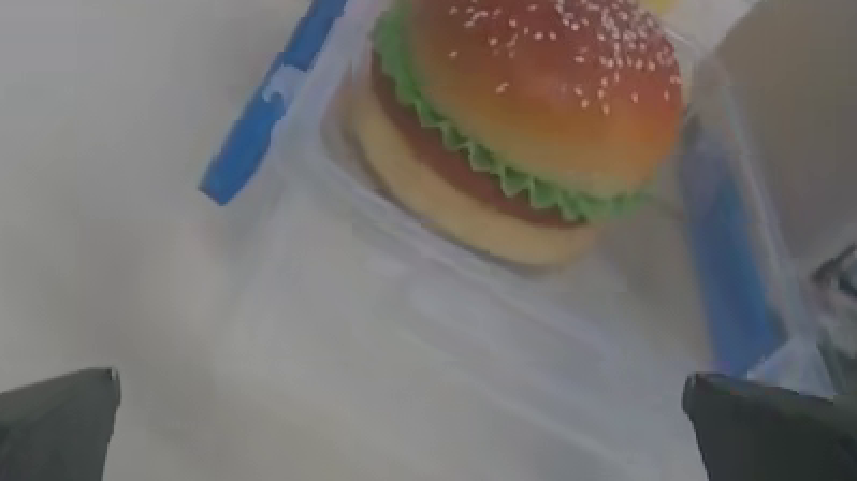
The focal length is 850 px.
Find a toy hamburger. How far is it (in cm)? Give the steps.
Position in the image: (516, 106)
Opposite edges: (386, 13), (643, 184)
Span in the image = sqrt((643 - 386)^2 + (184 - 13)^2) = 309 px
Real span ≈ 8.7 cm
Distance from the camera = focal length * real span / span in the image = 850 * 8.7 / 309 = 23.9 cm
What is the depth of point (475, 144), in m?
0.224
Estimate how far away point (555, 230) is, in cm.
23.4
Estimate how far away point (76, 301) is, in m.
0.168
